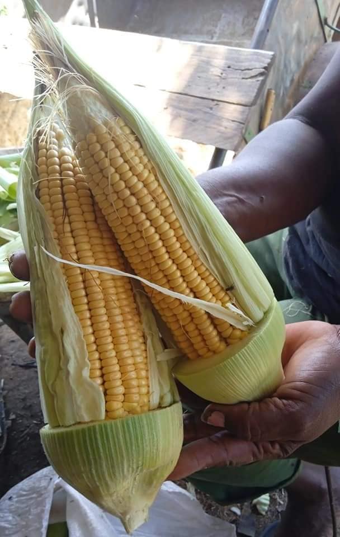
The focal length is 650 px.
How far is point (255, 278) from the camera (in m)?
0.367
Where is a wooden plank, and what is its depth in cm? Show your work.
Location: (175, 63)
Opposite edges: (64, 34), (262, 81)
Size in pixels = sqrt((262 - 64)^2 + (81 - 34)^2) = 204 px
Actual size: about 24.8 cm
Depth = focal length * actual size / size in pixels = 650 * 24.8 / 204 = 79.0 cm
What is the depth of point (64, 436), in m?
0.338
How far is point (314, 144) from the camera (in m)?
0.510
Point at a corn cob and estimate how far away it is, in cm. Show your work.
Location: (91, 339)
Opposite edges: (34, 101), (138, 524)
Size in pixels = sqrt((138 - 34)^2 + (524 - 101)^2) = 436 px
Actual size: about 23.4 cm
Depth = focal length * actual size / size in pixels = 650 * 23.4 / 436 = 34.9 cm
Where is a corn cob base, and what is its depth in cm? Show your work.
Location: (113, 462)
Opposite edges: (53, 467), (179, 453)
Size in pixels = sqrt((179 - 53)^2 + (467 - 453)^2) = 127 px
Actual size: about 6.7 cm
Depth = focal length * actual size / size in pixels = 650 * 6.7 / 127 = 34.3 cm
